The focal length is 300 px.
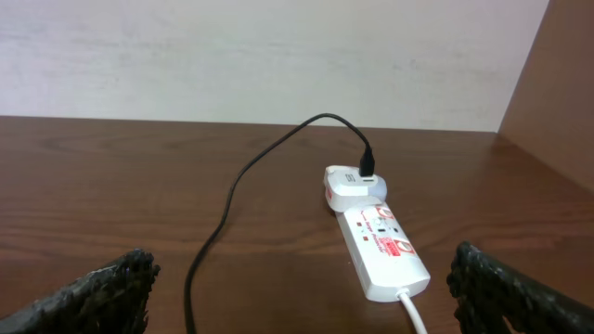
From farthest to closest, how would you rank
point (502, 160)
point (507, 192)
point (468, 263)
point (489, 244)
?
1. point (502, 160)
2. point (507, 192)
3. point (489, 244)
4. point (468, 263)

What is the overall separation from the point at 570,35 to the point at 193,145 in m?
0.685

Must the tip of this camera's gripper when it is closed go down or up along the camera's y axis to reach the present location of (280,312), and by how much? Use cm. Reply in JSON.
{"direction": "down", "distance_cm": 9.4}

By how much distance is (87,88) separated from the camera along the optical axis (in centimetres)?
55.1

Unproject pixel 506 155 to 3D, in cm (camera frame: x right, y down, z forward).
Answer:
(41.5, -2.0, 58.5)

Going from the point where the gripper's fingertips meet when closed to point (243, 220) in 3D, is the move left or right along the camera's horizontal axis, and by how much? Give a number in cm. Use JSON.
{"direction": "left", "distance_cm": 6.1}

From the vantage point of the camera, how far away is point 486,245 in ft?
1.175

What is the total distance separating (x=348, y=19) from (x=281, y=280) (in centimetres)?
46.9

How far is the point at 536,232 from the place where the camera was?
15.21 inches

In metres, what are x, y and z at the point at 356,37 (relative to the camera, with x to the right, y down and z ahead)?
(0.118, -0.241, 0.564)

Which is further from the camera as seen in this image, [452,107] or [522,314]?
[452,107]

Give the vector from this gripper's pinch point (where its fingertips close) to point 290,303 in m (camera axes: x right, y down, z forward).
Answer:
(-0.004, 0.090, 0.176)

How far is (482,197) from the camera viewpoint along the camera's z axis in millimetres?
449

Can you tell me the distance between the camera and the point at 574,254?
0.355 m

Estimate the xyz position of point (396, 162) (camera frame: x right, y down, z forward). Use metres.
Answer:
(0.178, -0.005, 0.524)

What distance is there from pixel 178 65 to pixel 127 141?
0.541 feet

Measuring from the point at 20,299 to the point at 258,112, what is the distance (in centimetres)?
45.2

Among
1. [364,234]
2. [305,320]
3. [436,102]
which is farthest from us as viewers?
[436,102]

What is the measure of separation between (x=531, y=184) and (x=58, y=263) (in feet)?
2.154

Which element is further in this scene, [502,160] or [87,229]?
[502,160]

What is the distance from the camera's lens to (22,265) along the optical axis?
285mm

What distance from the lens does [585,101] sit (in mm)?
493

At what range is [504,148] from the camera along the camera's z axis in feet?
2.007

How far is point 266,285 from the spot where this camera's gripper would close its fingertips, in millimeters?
209

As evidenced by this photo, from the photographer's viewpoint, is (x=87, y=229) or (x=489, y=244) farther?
(x=489, y=244)

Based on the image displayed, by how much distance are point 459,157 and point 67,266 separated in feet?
1.990

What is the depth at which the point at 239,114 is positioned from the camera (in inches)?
24.12
